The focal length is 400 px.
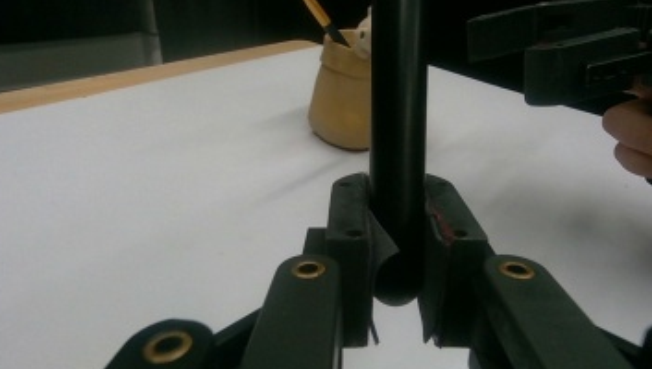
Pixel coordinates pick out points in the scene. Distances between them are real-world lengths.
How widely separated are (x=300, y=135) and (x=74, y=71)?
5.045 ft

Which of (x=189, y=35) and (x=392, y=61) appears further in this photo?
(x=189, y=35)

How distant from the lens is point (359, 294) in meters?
0.070

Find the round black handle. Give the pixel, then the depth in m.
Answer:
(398,87), 0.075 m

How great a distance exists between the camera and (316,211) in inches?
10.07

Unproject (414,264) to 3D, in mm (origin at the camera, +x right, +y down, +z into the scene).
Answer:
(18, 17, 82)

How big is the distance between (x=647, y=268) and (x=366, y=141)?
8.06 inches

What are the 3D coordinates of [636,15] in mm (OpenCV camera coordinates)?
(158, -86, 194)

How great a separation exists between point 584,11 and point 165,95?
0.340 metres

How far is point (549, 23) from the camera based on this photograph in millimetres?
217

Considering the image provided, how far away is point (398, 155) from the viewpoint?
0.253 ft

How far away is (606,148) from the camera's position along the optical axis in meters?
0.377

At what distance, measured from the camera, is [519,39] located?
22.2 cm

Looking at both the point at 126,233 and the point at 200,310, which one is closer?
the point at 200,310

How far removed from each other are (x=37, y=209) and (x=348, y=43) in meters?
0.224

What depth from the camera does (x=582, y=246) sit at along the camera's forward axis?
0.248 meters

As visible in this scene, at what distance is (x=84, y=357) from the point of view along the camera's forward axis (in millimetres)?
163

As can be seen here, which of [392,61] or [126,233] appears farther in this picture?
[126,233]
